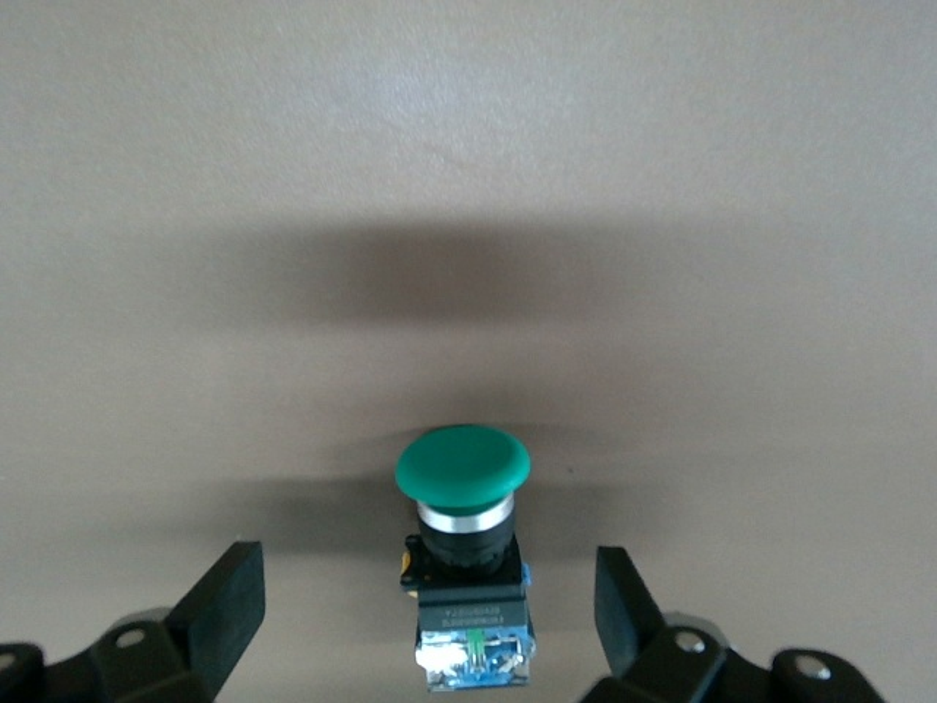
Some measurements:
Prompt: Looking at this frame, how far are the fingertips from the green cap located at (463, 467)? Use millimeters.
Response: 29 mm

